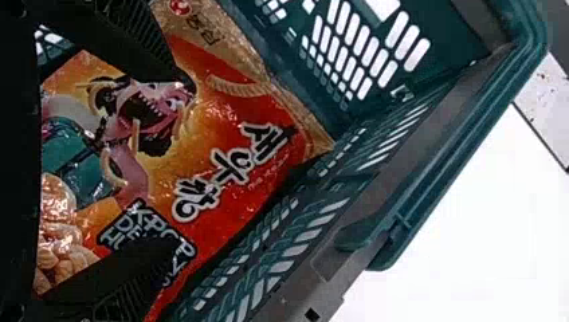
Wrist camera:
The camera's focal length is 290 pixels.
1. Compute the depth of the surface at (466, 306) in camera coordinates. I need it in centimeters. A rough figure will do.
38 cm.
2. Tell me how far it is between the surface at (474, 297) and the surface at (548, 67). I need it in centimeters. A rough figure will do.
165 cm.
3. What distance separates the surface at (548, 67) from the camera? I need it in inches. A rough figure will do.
57 in.
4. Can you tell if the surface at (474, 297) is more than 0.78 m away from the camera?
No.
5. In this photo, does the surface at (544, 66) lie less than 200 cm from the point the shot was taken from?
Yes.
